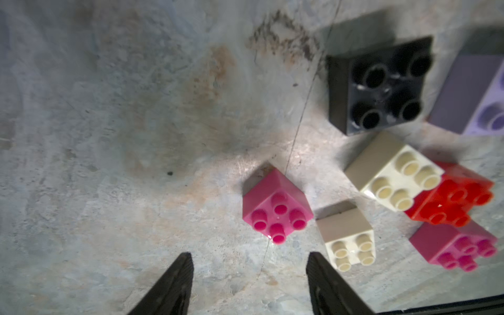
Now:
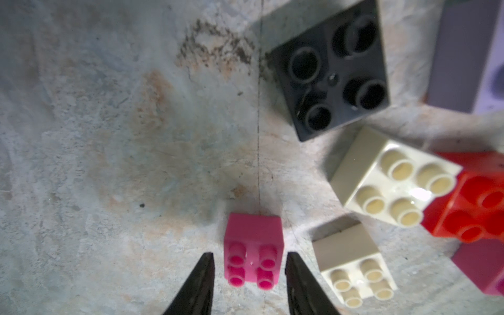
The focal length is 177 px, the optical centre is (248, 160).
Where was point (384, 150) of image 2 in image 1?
[401, 151]
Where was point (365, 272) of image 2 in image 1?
[359, 244]
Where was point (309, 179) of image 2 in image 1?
[329, 167]
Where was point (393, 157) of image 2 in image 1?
[407, 157]
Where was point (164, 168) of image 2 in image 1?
[205, 140]
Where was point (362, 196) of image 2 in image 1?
[377, 184]
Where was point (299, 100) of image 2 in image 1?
[358, 103]
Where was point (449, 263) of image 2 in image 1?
[406, 242]
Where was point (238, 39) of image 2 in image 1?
[307, 37]
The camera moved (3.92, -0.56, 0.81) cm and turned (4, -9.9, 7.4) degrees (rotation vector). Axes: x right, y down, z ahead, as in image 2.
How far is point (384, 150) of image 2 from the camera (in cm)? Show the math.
Same point in image 1: (401, 151)
Lens distortion: small
With the camera's turn undone = (401, 151) rotated by (-4, 9.9, -7.4) degrees = (461, 137)
Disparity in x = 461 - 384 = 77 px
Pixels from centre = 461 - 248 = 213 px
Depth = (focal length * move right - pixels from centre * move ahead) / disparity = (177 * 3.92 - 213 * 0.81) / 77 = (693.84 - 172.53) / 77 = 521.31 / 77 = 6.8 cm
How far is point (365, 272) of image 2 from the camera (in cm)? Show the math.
Same point in image 1: (359, 244)
Lens distortion: small, but non-square pixels can throw off triangulation
Depth by eye: about 8.9 cm
